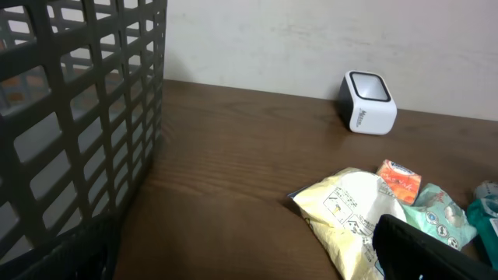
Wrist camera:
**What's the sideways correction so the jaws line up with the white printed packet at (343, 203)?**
10.1 centimeters to the right.

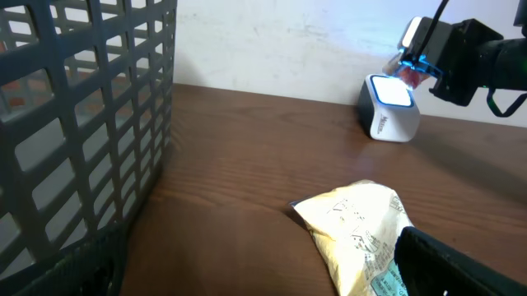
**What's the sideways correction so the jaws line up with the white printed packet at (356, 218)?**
9.0 centimeters to the right.

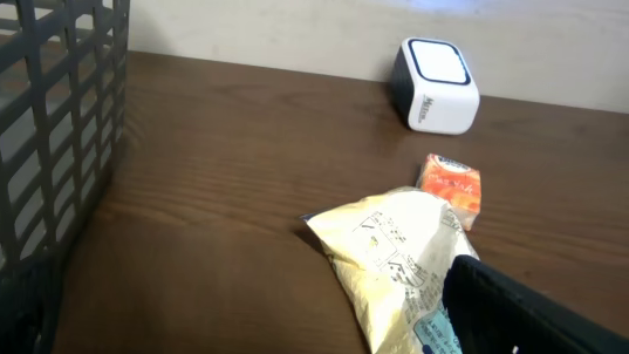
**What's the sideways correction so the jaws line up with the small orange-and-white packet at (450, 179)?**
17.5 centimeters to the right.

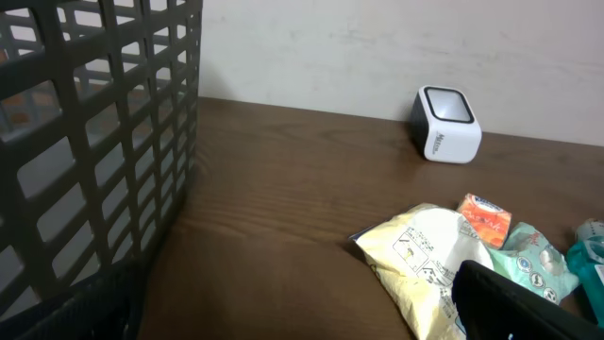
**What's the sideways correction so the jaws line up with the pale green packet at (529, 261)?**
20.6 centimeters to the right.

